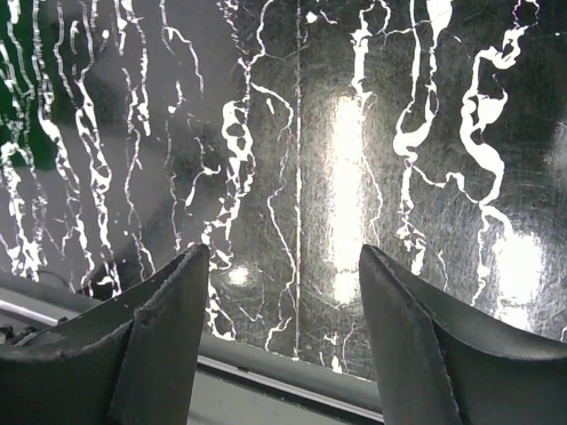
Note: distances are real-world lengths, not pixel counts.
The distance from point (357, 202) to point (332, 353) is five inches.
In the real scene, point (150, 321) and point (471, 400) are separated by two inches, point to point.
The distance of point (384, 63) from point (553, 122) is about four inches.
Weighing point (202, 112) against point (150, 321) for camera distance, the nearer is point (150, 321).
